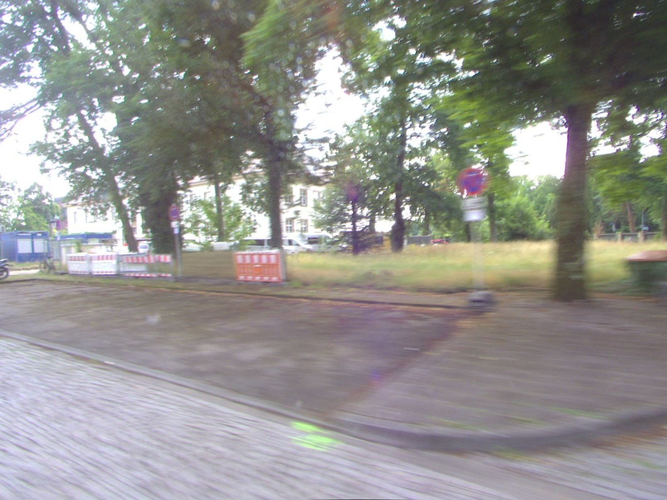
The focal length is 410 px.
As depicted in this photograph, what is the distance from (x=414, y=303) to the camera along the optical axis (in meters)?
9.03

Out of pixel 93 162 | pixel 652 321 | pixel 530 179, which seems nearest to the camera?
pixel 652 321

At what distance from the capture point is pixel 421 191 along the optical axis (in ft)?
115

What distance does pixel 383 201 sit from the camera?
40.1 m

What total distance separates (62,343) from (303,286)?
22.0 feet

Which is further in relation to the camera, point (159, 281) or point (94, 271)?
point (94, 271)

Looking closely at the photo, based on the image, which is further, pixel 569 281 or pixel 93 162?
pixel 93 162

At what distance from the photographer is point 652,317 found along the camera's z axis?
6575mm

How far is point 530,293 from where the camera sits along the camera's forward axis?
31.4 ft

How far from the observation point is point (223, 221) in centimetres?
3324

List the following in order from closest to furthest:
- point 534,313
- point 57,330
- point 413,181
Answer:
point 534,313
point 57,330
point 413,181

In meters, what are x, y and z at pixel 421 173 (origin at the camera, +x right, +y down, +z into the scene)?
(7.56, -6.35, 34.77)

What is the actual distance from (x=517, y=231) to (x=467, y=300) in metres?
45.7

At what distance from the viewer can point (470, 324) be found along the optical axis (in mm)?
6967

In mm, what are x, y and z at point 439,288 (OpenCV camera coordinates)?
(2780, 981, 10538)

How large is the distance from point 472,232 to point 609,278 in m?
39.5

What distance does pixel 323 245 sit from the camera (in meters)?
40.3

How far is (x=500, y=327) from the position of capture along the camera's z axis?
638 cm

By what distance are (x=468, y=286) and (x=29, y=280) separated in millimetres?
21525

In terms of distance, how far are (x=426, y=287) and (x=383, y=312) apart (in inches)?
97.4

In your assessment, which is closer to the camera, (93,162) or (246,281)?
(246,281)

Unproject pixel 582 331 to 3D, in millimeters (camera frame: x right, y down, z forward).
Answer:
(3736, 1168, 5894)

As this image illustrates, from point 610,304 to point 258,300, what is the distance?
27.2 feet
